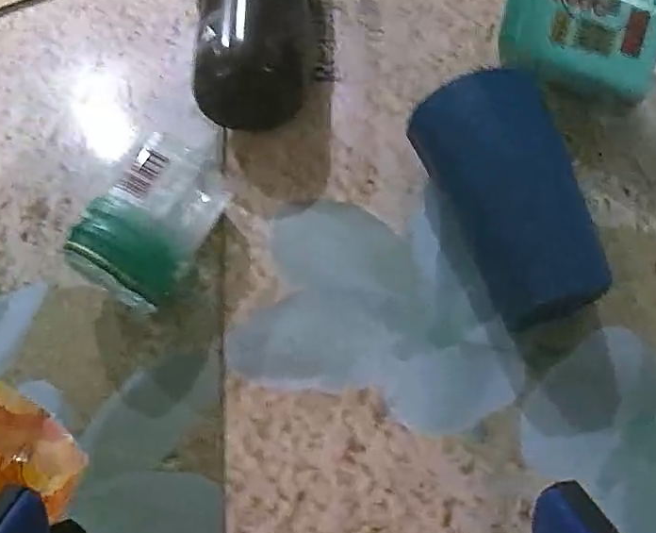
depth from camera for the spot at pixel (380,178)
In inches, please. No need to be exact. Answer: Roughly 13 inches.
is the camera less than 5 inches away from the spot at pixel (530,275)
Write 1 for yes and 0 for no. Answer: 0
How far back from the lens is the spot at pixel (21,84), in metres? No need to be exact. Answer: Roughly 0.42 metres.
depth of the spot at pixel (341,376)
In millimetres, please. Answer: Roughly 287 millimetres.
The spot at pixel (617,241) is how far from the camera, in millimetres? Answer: Roughly 303 millimetres.
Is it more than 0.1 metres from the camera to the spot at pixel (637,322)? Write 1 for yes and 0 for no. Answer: 1
